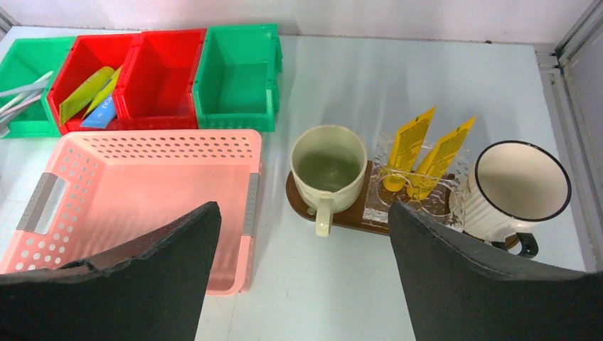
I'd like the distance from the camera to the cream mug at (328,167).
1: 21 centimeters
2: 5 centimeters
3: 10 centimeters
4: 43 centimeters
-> 4
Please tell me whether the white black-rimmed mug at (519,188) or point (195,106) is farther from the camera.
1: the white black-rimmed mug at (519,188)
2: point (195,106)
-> 2
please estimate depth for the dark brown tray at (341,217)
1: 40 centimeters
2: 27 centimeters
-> 1
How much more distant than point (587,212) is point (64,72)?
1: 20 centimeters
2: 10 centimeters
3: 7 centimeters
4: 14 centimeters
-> 3
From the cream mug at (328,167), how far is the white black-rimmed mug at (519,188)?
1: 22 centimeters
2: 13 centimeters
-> 1
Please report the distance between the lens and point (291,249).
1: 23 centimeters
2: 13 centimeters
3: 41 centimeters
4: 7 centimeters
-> 3
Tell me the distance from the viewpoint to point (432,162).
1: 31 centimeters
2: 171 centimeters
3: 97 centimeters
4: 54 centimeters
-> 1
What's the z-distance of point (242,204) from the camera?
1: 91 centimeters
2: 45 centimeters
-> 2
